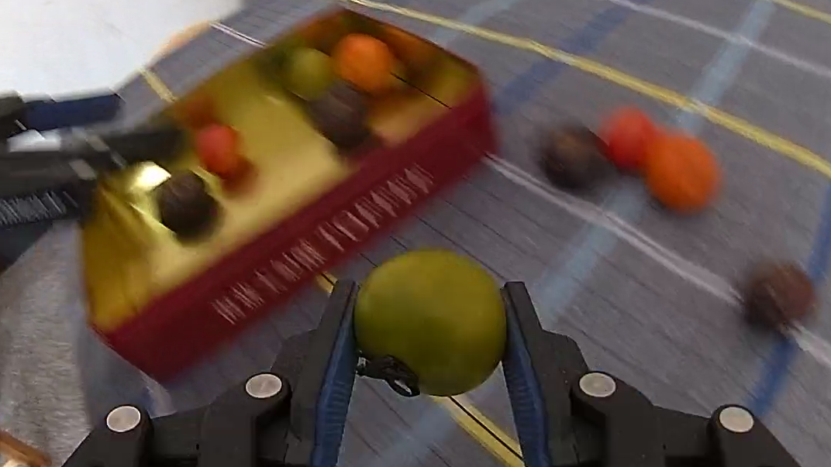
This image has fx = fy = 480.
Query: Is it wrong to say the green fruit near 429,310 isn't to the left of the red fruit near 627,135?
Result: yes
Query: If this scene were split into depth-ordered layers for compositing, would the layer for the dark fruit near 571,156 sit below the layer for the green fruit near 429,310?
Result: yes
Query: Which statement about distance from the camera is true: the red fruit near 627,135 is nearer or the green fruit near 429,310 is nearer?
Result: the green fruit is nearer
Query: If you cut out the green fruit near 429,310 and the dark fruit near 571,156 and pasted them in a row reversing their left-to-right order, which would be leftmost, the green fruit near 429,310 or the dark fruit near 571,156?
Result: the dark fruit
Query: Taking the top-left corner as the origin, which would have the minimum y pixel coordinate, the green fruit near 429,310 or the dark fruit near 571,156?
Result: the dark fruit
Query: If y grows downward from the top of the photo, does the green fruit near 429,310 have a bigger y than the dark fruit near 571,156?
Result: yes
